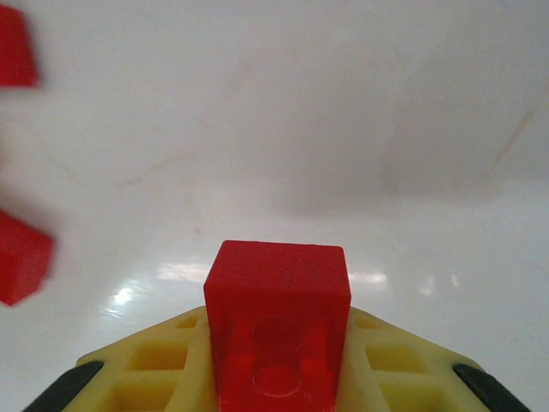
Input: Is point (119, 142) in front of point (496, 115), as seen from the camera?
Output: No.
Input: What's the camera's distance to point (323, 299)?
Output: Approx. 0.073 meters.
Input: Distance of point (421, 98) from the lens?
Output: Approx. 0.126 meters.
